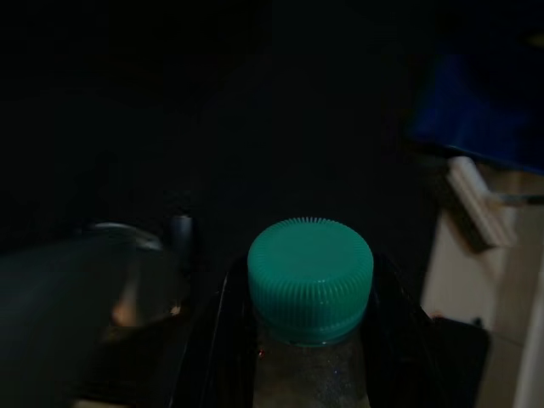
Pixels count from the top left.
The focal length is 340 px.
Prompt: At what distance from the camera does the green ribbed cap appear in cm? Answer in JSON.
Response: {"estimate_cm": 6.8}

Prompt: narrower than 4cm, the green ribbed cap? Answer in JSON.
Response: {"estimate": true}

